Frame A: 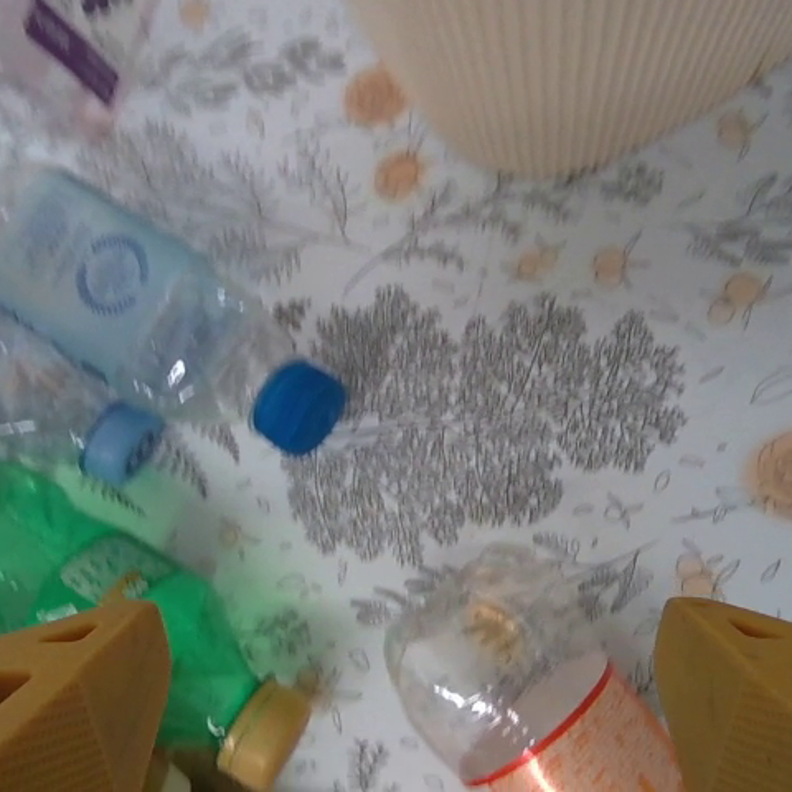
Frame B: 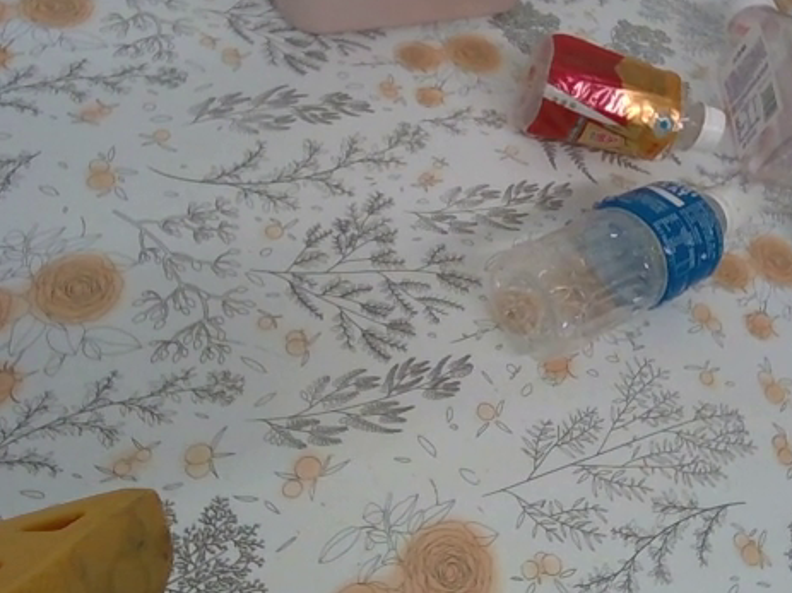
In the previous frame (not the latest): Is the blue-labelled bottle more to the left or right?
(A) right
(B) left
B
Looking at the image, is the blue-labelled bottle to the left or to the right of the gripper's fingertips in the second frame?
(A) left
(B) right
B
